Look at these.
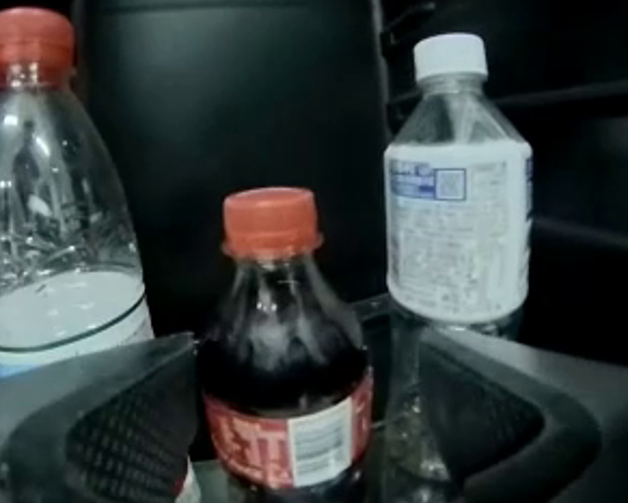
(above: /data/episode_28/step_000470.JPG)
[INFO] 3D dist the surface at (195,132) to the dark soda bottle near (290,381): 9.3 in
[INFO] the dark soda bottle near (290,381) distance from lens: 3.8 in
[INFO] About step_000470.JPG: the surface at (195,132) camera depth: 10.3 in
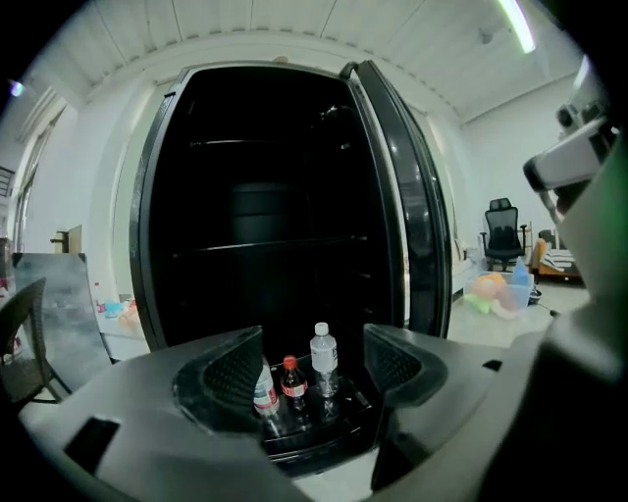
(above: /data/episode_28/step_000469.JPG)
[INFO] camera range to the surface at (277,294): 18.5 in
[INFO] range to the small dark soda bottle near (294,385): 10.6 in
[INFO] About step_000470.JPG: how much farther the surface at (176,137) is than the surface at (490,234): 5.2 in
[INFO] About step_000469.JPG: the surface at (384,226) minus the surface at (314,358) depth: -3.7 in
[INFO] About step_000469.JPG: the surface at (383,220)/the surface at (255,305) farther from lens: The surface at (255,305)
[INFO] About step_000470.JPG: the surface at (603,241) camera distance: 5.4 in
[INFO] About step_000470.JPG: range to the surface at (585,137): 5.2 in
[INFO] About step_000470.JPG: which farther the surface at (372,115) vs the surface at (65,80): The surface at (372,115)
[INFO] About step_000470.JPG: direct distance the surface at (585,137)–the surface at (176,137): 11.6 in
